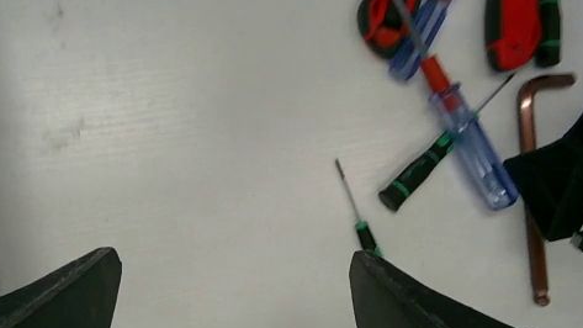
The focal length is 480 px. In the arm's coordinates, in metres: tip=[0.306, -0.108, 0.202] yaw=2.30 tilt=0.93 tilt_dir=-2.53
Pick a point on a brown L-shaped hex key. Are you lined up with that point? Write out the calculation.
Brown L-shaped hex key: at (558, 80)
Spot straight below the gripper: (201, 240)
Offset right in the image: about 0.269 m
Offset up in the image: about 0.121 m
Image right, in the arm's axes = (cos(yaw), sin(yaw)) = (cos(2.30), sin(2.30)) = (-0.666, 0.746)
Image up, in the arm's axes = (-sin(yaw), cos(yaw)) = (-0.746, -0.666)
Move = offset right * image right + offset up * image up = 0.269 * (-0.666, 0.746) + 0.121 * (-0.746, -0.666) = (-0.269, 0.120) m
Goal = tip + move = (0.306, -0.108) + (-0.269, 0.120) = (0.037, 0.012) m
Length of the move = sqrt((-0.269)^2 + 0.120^2) = 0.295 m
Lined up (within 0.02 m)? 0.295 >= 0.02, so no
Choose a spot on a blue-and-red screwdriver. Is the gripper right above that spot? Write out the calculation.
Blue-and-red screwdriver: at (482, 163)
Spot straight below the gripper: (201, 240)
Offset right in the image: about 0.192 m
Offset up in the image: about 0.054 m
Image right, in the arm's axes = (cos(yaw), sin(yaw)) = (cos(2.30), sin(2.30)) = (-0.666, 0.746)
Image up, in the arm's axes = (-sin(yaw), cos(yaw)) = (-0.746, -0.666)
Move = offset right * image right + offset up * image up = 0.192 * (-0.666, 0.746) + 0.054 * (-0.746, -0.666) = (-0.168, 0.107) m
Goal = tip + move = (0.306, -0.108) + (-0.168, 0.107) = (0.138, -0.001) m
Length of the move = sqrt((-0.168)^2 + 0.107^2) = 0.199 m
Lined up (within 0.02 m)? 0.199 >= 0.02, so no
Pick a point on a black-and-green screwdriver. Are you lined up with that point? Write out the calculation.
Black-and-green screwdriver: at (367, 241)
Spot straight below the gripper: (201, 240)
Offset right in the image: about 0.117 m
Offset up in the image: about 0.000 m
Image right, in the arm's axes = (cos(yaw), sin(yaw)) = (cos(2.30), sin(2.30)) = (-0.666, 0.746)
Image up, in the arm's axes = (-sin(yaw), cos(yaw)) = (-0.746, -0.666)
Move = offset right * image right + offset up * image up = 0.117 * (-0.666, 0.746) + 0.000 * (-0.746, -0.666) = (-0.078, 0.087) m
Goal = tip + move = (0.306, -0.108) + (-0.078, 0.087) = (0.228, -0.021) m
Length of the move = sqrt((-0.078)^2 + 0.087^2) = 0.117 m
Lined up (within 0.02 m)? 0.117 >= 0.02, so no
